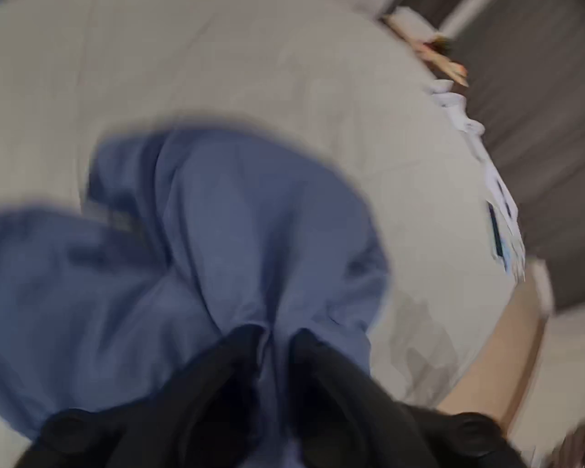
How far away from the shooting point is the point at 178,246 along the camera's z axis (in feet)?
0.484

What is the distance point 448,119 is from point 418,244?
1.575 ft

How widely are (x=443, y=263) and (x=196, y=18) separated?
0.541m

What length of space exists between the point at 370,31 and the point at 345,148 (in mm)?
600

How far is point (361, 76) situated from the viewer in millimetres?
425

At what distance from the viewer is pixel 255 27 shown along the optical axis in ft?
1.148

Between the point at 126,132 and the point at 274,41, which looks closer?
the point at 126,132

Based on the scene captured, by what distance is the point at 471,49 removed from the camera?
1.965 meters

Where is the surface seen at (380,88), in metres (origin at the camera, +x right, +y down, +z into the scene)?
(0.178, -0.284, 0.442)

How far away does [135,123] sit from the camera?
20.0 cm

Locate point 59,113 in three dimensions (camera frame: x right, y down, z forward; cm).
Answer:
(-22.4, -11.4, 16.3)

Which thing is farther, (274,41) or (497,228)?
(497,228)

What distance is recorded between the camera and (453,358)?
0.302 metres

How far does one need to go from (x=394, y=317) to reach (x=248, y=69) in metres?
0.356

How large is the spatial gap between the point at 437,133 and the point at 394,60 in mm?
258

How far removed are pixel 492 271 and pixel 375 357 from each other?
387 mm

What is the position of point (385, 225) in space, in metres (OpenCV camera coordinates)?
(0.113, -0.010, 0.302)

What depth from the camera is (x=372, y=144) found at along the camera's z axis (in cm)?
35.0

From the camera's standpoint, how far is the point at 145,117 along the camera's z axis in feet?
0.678

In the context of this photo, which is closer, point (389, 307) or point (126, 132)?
point (126, 132)

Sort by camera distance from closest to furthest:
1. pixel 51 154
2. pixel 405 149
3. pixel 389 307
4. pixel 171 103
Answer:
pixel 51 154 < pixel 171 103 < pixel 389 307 < pixel 405 149

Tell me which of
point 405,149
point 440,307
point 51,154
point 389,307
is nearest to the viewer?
point 51,154

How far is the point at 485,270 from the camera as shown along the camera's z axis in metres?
0.416
